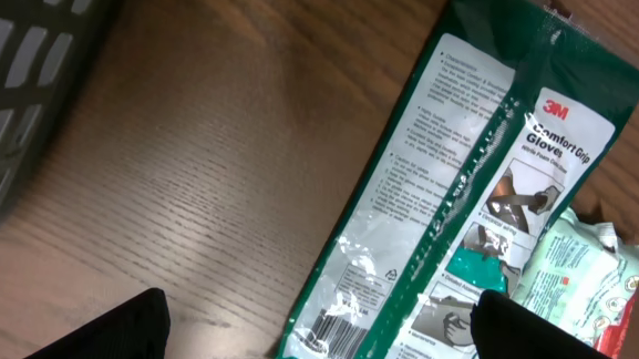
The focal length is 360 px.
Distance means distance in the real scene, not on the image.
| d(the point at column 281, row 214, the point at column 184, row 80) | 10.4 cm. |
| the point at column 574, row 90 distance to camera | 22.0 cm. |
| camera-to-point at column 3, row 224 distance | 22.6 cm. |
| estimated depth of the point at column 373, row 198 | 23.4 cm. |
